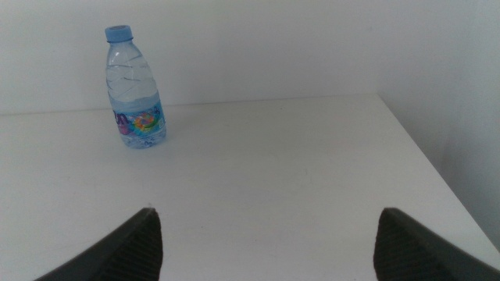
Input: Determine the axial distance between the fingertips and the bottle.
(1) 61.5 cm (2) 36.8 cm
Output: 2
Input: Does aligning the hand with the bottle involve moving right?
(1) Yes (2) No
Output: 2
